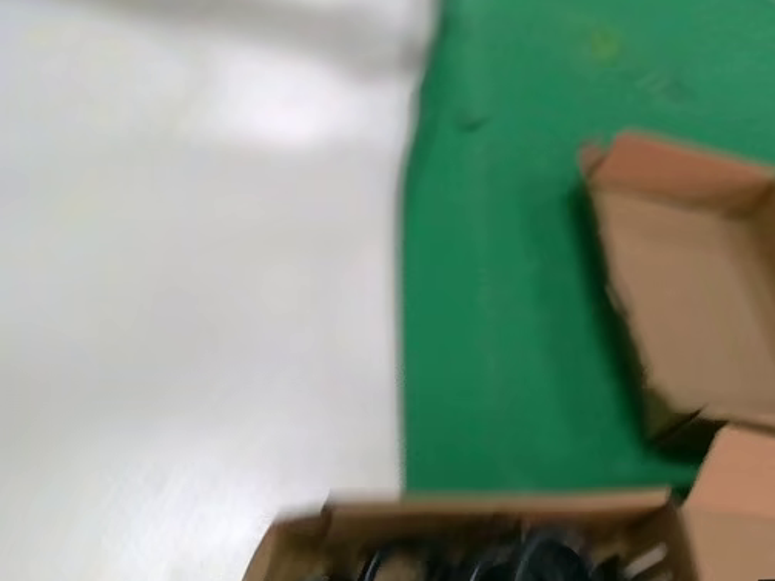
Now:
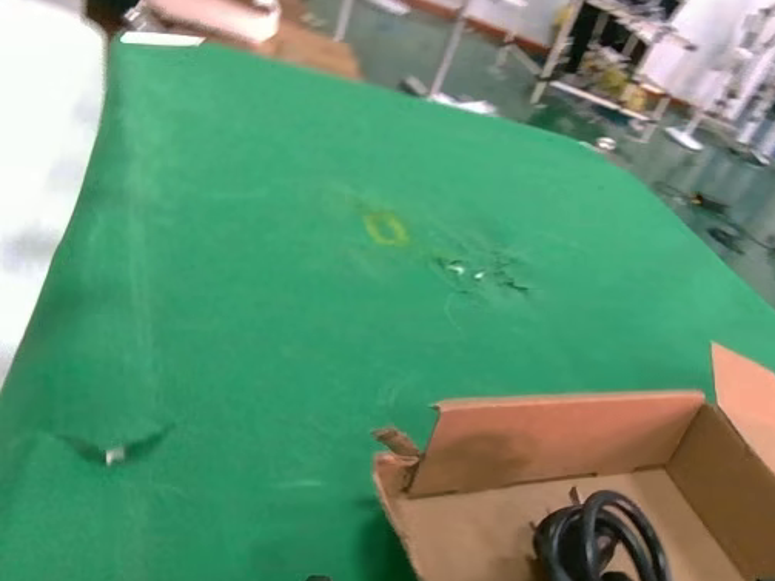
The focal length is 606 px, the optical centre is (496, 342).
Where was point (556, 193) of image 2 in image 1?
[735, 39]
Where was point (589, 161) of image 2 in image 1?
[772, 15]
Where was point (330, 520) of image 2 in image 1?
[551, 184]
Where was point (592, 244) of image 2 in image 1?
[750, 82]
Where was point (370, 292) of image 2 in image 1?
[584, 84]
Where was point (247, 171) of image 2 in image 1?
out of view
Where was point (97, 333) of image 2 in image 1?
[458, 74]
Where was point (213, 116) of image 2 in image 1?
out of view
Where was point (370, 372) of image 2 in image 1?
[578, 127]
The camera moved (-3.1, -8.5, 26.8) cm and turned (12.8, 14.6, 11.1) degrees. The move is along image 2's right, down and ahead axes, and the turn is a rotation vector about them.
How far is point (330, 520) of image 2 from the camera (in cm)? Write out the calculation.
Same point in image 1: (551, 184)
Lens distortion: small
Without the rotation = (551, 184) rotated by (-12.8, -14.6, -11.1) degrees = (378, 329)
Parallax in y = 329 - 520 = -191 px
Pixels from centre = 329 - 342 = -13 px
Depth = (focal length * move down - pixels from centre * move ahead) / parallax = (606 * (-8.5) - (-13) * 26.8) / (-191) = (-5151 - (-348.4)) / (-191) = -4802.6 / (-191) = 25.1 cm
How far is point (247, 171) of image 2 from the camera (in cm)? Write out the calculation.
Same point in image 1: out of view, so can't triangulate
Depth ≈ 42.8 cm
